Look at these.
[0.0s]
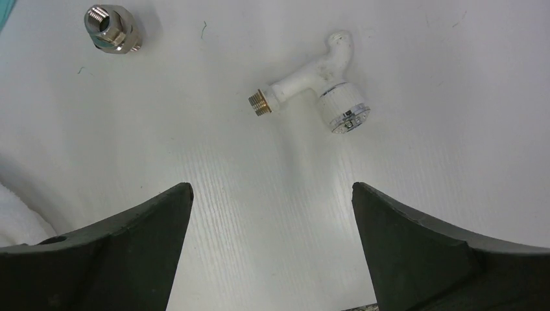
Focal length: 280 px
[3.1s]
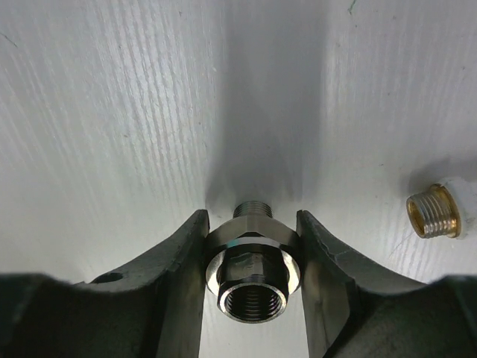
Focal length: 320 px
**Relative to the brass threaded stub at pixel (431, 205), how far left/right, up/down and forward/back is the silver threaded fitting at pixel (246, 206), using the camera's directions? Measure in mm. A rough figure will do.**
left by 79 mm, down by 2 mm, forward by 17 mm

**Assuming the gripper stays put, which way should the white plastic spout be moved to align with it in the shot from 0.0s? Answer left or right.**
left

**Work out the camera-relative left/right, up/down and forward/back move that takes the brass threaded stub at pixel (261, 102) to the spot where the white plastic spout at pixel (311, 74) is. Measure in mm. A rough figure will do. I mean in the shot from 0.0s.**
right by 44 mm, up by 24 mm, back by 3 mm

